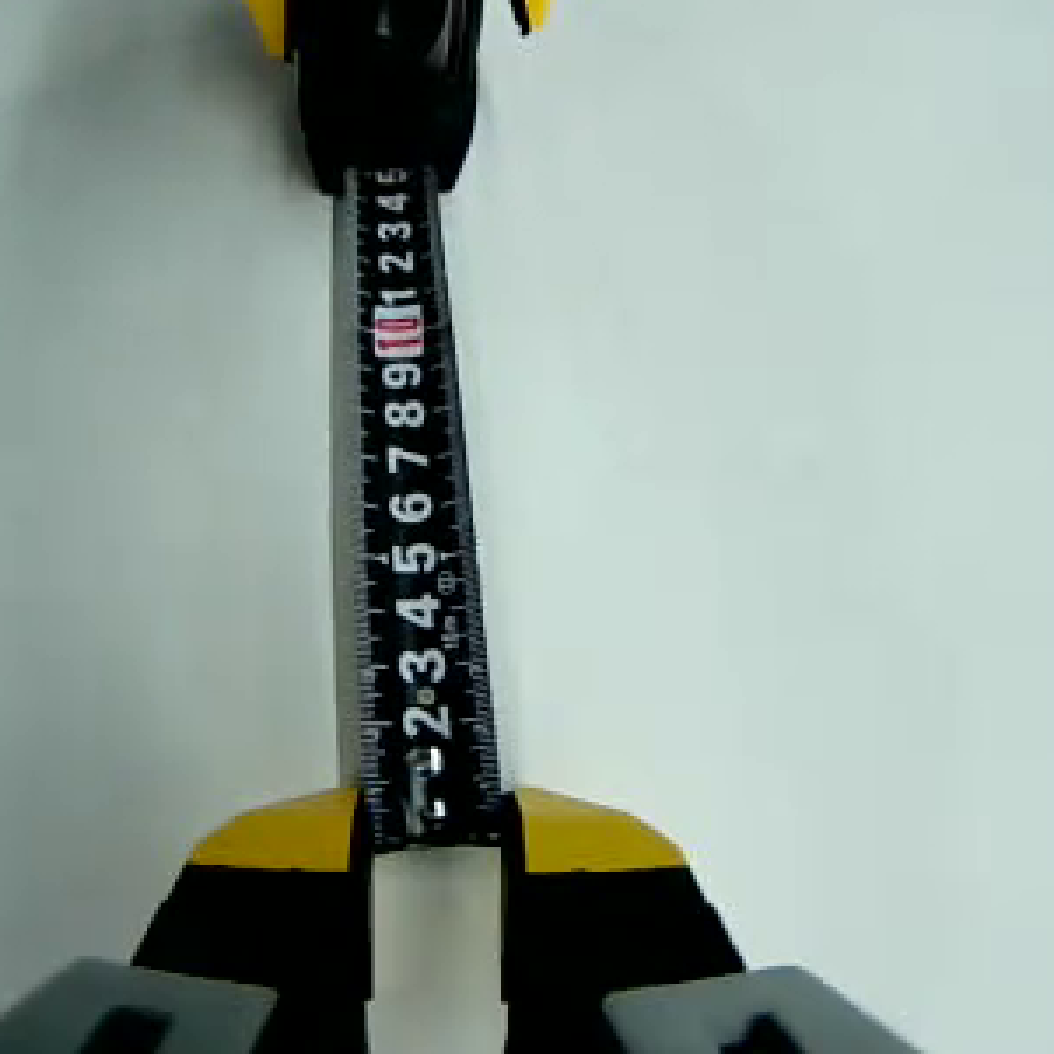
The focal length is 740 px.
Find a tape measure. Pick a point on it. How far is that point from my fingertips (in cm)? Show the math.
Where the fingertips would meet: at (464, 787), depth ≈ 12.5 cm
Tape measure: at (425, 775), depth ≈ 11.7 cm
Forward = object depth − fingertip depth = 11.7 − 12.5 = -0.8 cm
Right of the fingertips ≈ -0.7 cm
Down from the fingertips ≈ -0.7 cm
Straight-line distance = √(forward² + right² + down²) = √((-0.8)² + (-0.7)² + (-0.7)²) = 1.3 cm
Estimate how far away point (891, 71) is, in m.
0.24
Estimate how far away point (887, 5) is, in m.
0.27
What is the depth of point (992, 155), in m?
0.23
